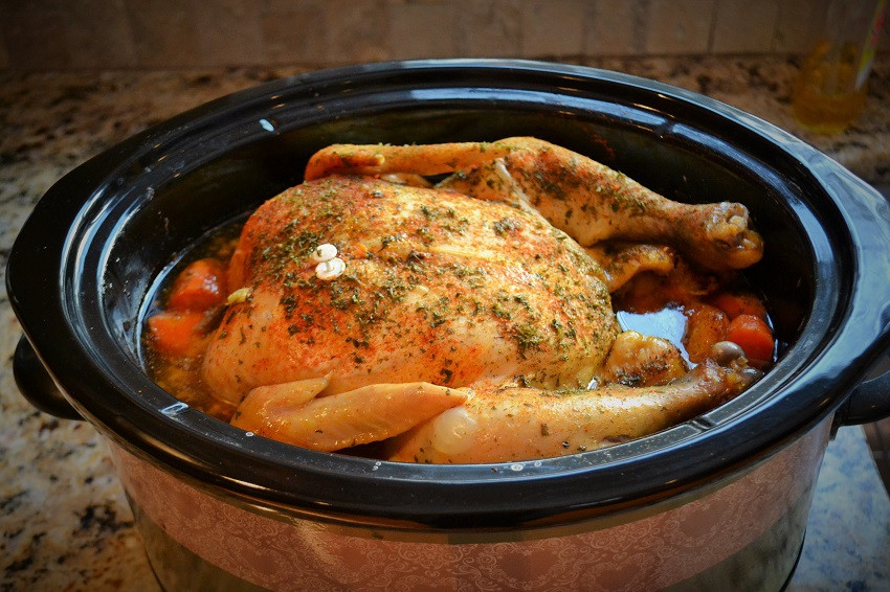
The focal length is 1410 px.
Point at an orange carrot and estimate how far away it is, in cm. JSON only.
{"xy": [198, 287], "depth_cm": 67.3}
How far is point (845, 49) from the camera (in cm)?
89.2
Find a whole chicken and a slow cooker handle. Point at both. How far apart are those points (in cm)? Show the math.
Whole chicken: pixel (462, 305), depth: about 60.1 cm
Slow cooker handle: pixel (39, 383), depth: about 59.2 cm
Offset in the image plane: about 18.1 cm
Depth offset = 60.1 - 59.2 = 0.9 cm
Distance = sqrt(offset in the image plane^2 + depth offset^2) = sqrt(18.1^2 + 0.9^2) = 18.1 cm
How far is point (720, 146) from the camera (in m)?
0.66
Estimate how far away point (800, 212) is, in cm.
61.8
